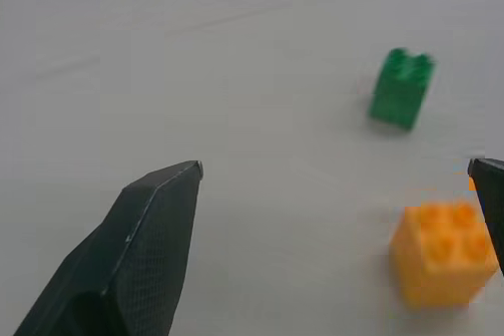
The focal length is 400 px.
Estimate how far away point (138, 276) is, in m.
0.063
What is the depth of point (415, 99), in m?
0.237
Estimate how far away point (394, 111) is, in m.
0.247
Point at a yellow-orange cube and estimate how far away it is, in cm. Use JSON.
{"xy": [444, 253], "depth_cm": 14.6}
